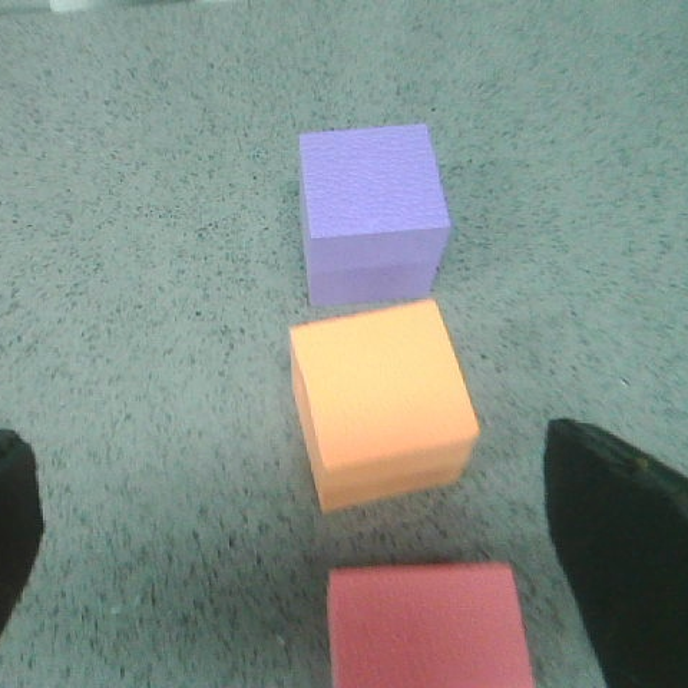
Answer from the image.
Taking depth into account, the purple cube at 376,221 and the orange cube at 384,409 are 3in apart.
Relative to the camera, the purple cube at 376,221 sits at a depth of 12in.
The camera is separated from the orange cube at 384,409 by 10in.
